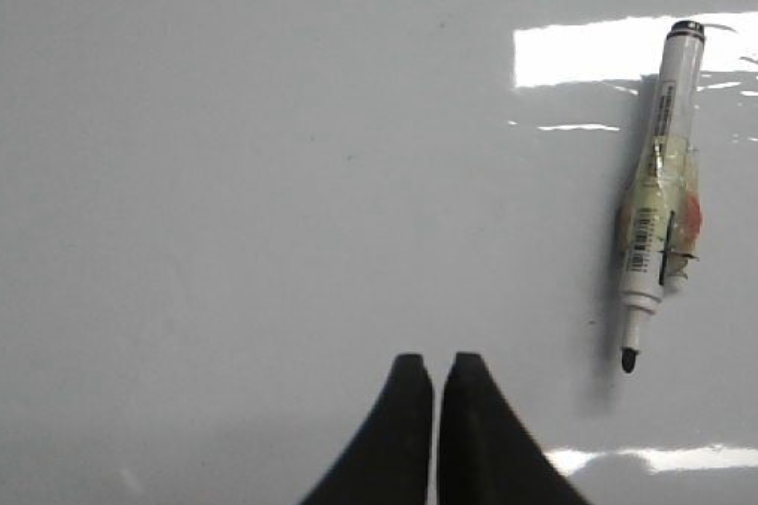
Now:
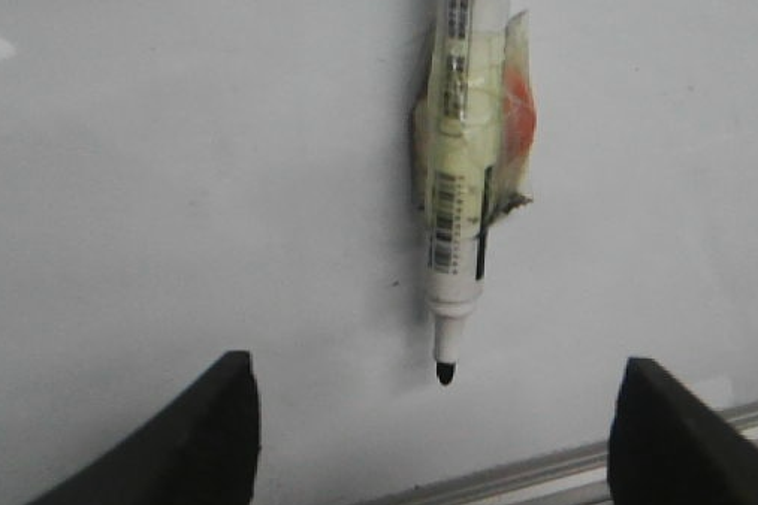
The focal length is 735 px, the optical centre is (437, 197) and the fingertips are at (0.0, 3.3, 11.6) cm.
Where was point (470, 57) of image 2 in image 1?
[666, 144]
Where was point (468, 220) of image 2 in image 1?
[657, 238]
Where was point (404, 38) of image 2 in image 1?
[619, 166]
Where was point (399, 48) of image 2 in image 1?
[615, 171]
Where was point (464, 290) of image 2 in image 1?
[650, 286]
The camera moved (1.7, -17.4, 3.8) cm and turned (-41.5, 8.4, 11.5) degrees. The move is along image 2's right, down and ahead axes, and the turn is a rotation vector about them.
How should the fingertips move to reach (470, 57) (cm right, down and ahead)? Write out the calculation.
In image 1: (666, 144)
Lens distortion: small
Corrected for the turn = (666, 144) rotated by (41.5, -8.4, -11.5) degrees = (531, -595)
Disparity in y = -595 - 57 = -652 px
Pixels from centre = -595 - 197 = -792 px
Depth = (focal length · move down - pixels from centre · move ahead) / disparity = (735 · (-17.4) - (-792) · 3.8) / (-652) = (-12789 - (-3009.6)) / (-652) = -9779.4 / (-652) = 15.0 cm
Right of the camera = (x - centre x) · depth / focal length = (470 - 437) · 15.0 / 735 = 0.7 cm
Down from the camera = (y - centre y) · depth / focal length = (57 - 197) · 15.0 / 735 = -2.9 cm
From the fingertips = (right, down, depth) - fingertips = (0.7, -2.9, 15.0) - (0.0, 3.3, 11.6) = (0.7, -6.2, 3.4) cm
Between the fingers? no
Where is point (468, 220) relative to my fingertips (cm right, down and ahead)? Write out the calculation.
In image 1: (657, 238)
Lens distortion: small
Corrected for the turn = (657, 238) rotated by (41.5, -8.4, -11.5) degrees = (526, -422)
Disparity in y = -422 - 220 = -642 px
Pixels from centre = -422 - 197 = -619 px
Depth = (focal length · move down - pixels from centre · move ahead) / disparity = (735 · (-17.4) - (-619) · 3.8) / (-642) = (-12789 - (-2352.2)) / (-642) = -10436.8 / (-642) = 16.3 cm
Right of the camera = (x - centre x) · depth / focal length = (468 - 437) · 16.3 / 735 = 0.7 cm
Down from the camera = (y - centre y) · depth / focal length = (220 - 197) · 16.3 / 735 = 0.5 cm
From the fingertips = (right, down, depth) - fingertips = (0.7, 0.5, 16.3) - (0.0, 3.3, 11.6) = (0.7, -2.8, 4.7) cm
Between the fingers? no
